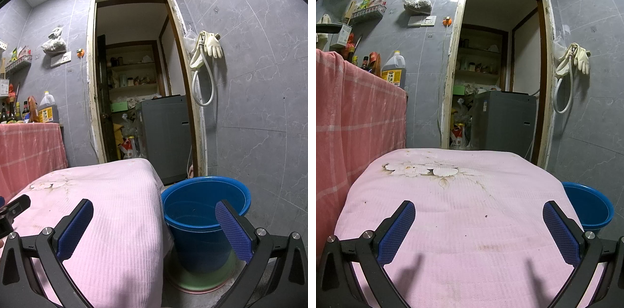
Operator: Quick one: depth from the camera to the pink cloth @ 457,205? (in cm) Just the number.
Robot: 20.5
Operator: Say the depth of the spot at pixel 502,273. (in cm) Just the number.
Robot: 10.4
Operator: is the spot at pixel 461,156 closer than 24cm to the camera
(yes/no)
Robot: No
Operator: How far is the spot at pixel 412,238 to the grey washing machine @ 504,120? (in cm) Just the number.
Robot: 126.4
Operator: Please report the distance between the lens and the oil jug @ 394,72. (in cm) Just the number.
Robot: 64.3
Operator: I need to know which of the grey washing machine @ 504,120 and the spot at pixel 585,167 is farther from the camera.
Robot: grey washing machine @ 504,120
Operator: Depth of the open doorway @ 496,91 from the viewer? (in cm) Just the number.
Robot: 120.8
